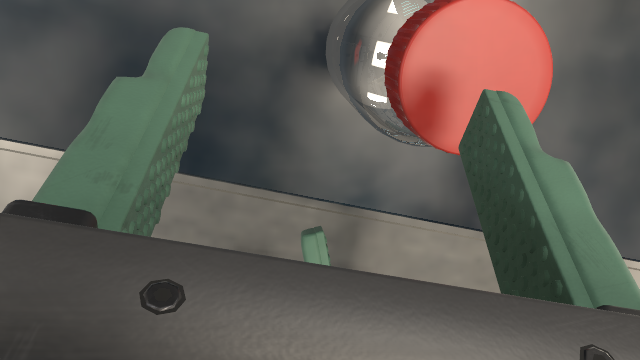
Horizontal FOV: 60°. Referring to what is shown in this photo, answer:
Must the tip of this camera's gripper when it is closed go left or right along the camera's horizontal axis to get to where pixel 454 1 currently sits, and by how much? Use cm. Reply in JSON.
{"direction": "right", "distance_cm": 3.5}

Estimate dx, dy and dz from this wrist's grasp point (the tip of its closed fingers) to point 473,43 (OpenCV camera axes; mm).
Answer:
(42, -19, 24)

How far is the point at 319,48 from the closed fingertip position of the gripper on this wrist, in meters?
0.163

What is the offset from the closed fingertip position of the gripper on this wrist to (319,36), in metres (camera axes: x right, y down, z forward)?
(-0.006, -0.055, 0.154)

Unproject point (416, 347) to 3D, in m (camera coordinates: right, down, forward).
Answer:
(0.011, 0.018, 0.061)

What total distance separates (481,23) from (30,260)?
15.1 cm

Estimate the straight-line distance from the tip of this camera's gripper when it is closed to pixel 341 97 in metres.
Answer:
0.166

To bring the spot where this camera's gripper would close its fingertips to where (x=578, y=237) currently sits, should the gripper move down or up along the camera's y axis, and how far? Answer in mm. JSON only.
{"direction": "down", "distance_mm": 34}

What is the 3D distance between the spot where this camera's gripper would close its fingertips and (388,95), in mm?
50

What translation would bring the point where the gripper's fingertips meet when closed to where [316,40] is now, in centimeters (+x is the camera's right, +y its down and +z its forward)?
(-0.8, -5.3, 15.4)

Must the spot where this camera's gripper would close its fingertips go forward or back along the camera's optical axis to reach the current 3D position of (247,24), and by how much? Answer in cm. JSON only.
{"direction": "forward", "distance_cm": 14.8}

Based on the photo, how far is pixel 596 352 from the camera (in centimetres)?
6.6

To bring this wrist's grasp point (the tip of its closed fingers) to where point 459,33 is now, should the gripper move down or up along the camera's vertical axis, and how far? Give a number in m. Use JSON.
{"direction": "up", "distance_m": 0.022}

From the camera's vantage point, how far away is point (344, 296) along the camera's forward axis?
65mm

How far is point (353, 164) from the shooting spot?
32.8 centimetres

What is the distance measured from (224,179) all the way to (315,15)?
10.6cm

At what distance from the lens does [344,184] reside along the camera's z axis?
33.1cm

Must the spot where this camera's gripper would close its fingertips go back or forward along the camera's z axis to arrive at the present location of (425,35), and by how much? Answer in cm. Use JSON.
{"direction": "forward", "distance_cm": 2.2}

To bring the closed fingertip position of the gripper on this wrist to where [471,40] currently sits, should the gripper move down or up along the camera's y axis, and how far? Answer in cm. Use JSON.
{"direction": "up", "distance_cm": 2.0}

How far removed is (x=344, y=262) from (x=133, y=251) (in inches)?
46.47
